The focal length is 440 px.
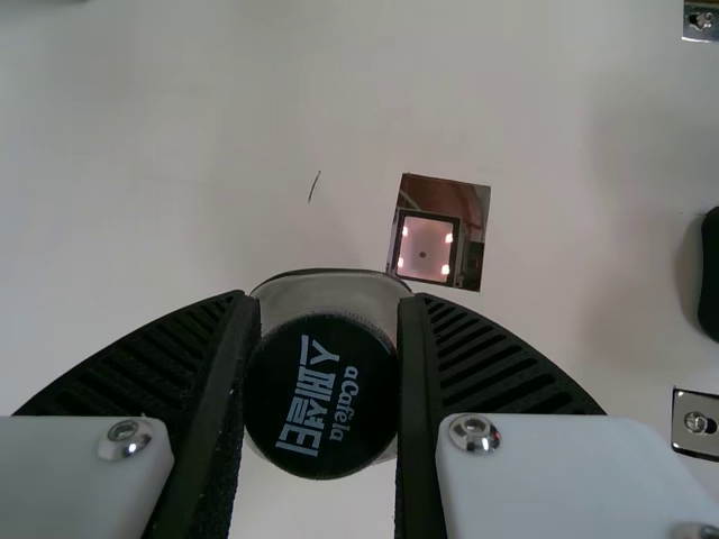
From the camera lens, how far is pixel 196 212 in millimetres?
283

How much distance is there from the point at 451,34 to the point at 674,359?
0.258m

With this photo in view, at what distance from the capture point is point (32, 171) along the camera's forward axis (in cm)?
28.7

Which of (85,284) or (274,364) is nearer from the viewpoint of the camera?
(274,364)

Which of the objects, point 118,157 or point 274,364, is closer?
point 274,364

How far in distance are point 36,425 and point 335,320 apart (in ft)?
0.196

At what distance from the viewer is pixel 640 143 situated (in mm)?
290

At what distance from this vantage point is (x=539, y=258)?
0.278m

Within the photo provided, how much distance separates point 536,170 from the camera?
287mm

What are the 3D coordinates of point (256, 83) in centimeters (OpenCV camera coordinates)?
(-7.0, -12.2, 29.7)

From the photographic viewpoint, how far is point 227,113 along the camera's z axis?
293 mm

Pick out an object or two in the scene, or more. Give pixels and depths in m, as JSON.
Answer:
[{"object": "cap", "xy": [324, 394], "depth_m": 0.105}]

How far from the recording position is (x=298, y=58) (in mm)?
300

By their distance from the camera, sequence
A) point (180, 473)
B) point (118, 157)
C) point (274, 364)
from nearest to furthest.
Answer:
point (180, 473) → point (274, 364) → point (118, 157)

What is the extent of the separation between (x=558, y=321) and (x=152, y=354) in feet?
0.808

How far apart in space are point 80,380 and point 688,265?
32.8cm

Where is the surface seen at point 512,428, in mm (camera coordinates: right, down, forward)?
(24, 26, 68)

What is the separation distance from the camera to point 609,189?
0.285 m
